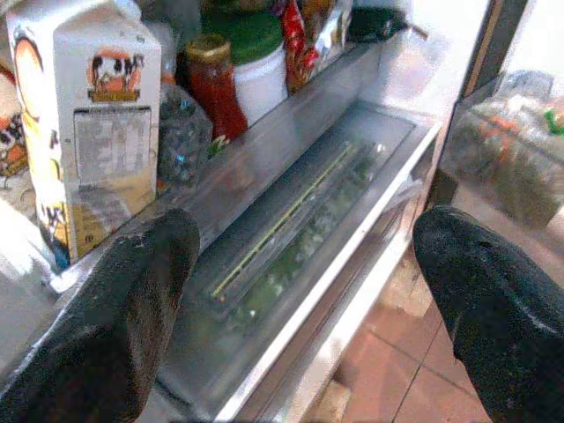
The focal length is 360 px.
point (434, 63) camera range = 18.5 in.
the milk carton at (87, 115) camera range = 8.6 in.
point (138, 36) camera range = 8.7 in.
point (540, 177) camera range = 14.1 in.
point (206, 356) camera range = 13.0 in.
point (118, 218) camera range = 10.5 in.
